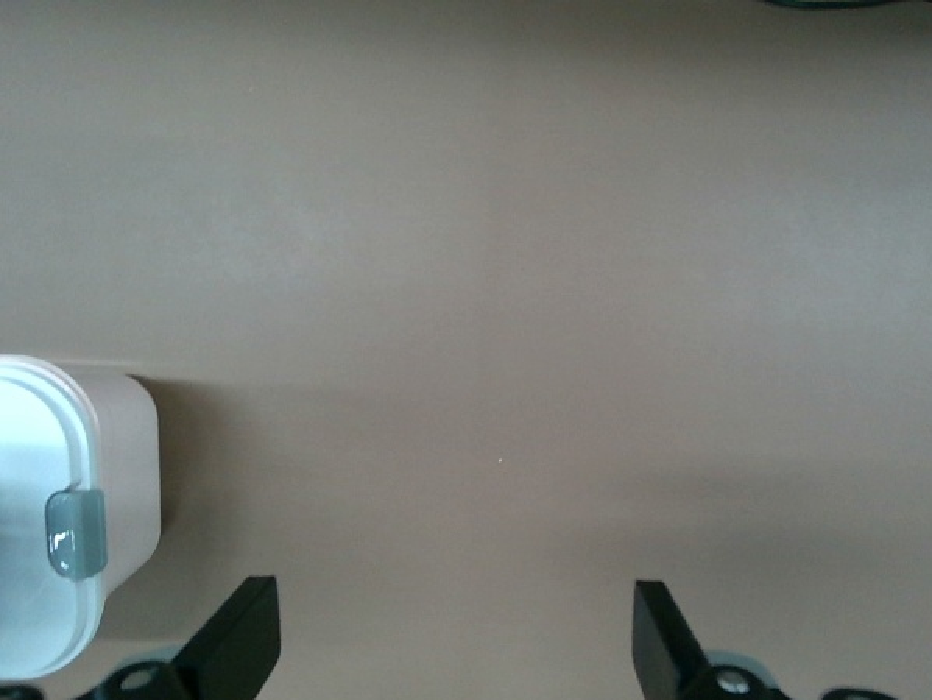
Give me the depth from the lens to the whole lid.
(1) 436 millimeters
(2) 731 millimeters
(1)
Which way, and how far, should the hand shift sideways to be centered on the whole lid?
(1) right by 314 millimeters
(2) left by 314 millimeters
(2)
